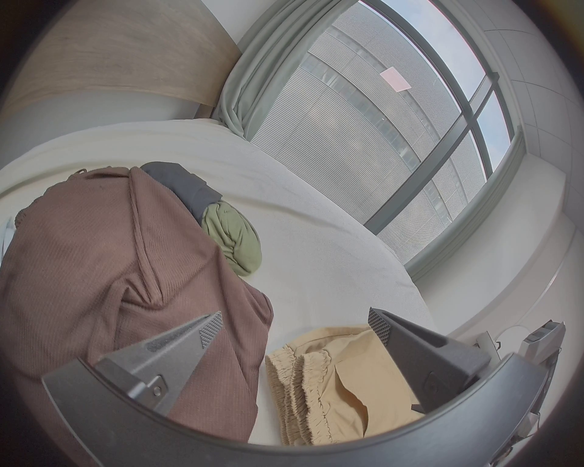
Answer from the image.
Query: camera to the point at (380, 98) distance pls
[centimetres] No need to be exact. Leave out the unit.
Result: 85
Query: Is distance camera to the point at (411, 205) smaller than 300 cm? Reply YES or NO.
Result: YES
Query: In this picture, how far from the camera is the point at (226, 99) (centimetres)? No need to be exact. Leave out the unit.
Result: 69
Query: Please tell me the depth of the point at (242, 306) as seen from the camera. [centimetres] No need to be exact. Leave out the unit.
Result: 17
